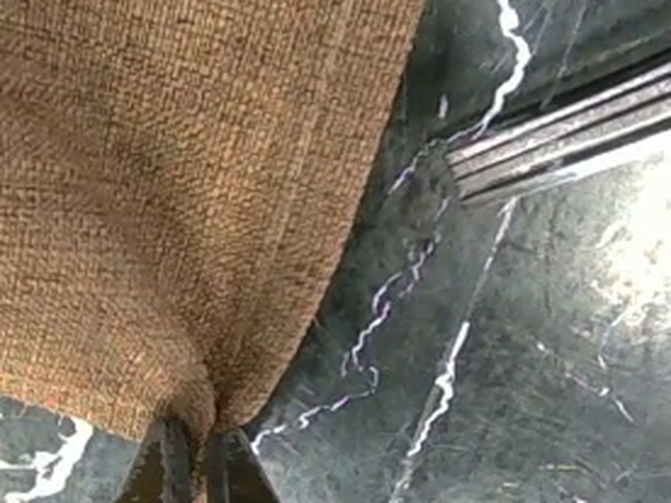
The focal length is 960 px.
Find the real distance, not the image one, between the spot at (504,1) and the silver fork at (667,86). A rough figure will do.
1 in.

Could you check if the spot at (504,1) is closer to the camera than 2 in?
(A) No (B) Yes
(A)

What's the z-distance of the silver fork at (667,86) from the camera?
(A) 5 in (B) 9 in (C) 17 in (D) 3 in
(A)

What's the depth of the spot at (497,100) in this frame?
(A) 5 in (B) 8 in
(A)

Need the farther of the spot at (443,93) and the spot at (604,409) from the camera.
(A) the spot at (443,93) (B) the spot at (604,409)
(B)

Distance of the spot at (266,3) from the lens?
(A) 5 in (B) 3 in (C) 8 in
(A)

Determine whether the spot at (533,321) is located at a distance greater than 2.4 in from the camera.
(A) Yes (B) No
(A)

